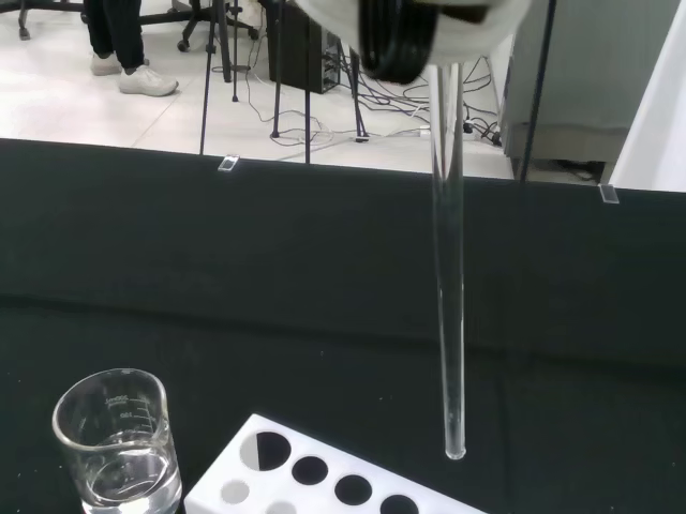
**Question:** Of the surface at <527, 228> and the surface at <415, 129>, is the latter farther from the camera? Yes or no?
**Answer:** yes

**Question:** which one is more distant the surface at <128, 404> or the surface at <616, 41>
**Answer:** My answer is the surface at <616, 41>.

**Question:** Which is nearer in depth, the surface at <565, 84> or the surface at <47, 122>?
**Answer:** The surface at <565, 84>, by the look of it.

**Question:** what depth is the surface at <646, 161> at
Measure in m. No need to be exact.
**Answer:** It's 1.6 m away.

